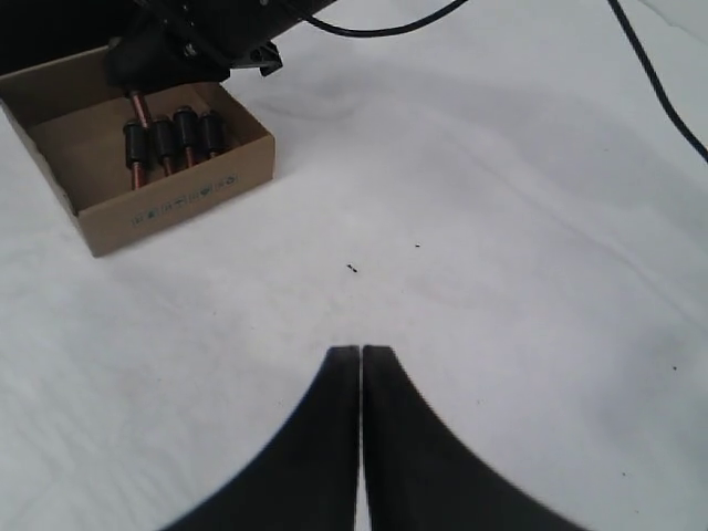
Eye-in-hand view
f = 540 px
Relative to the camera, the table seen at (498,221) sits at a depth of 476 millimeters.
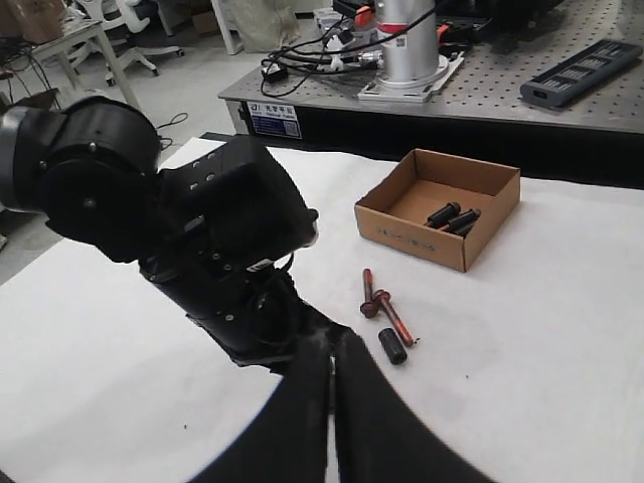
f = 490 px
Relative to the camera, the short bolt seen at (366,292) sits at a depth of 550 millimeters.
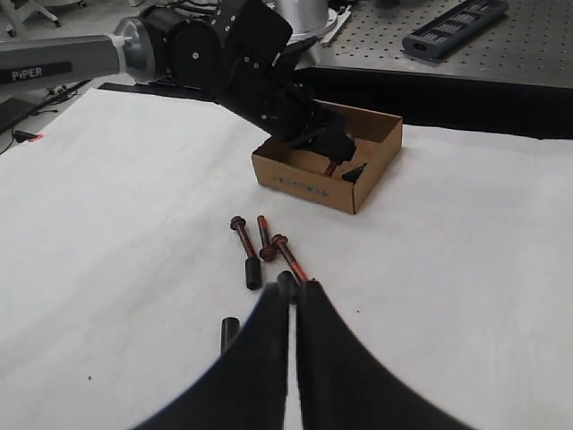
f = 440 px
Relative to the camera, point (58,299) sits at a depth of 507 millimeters.
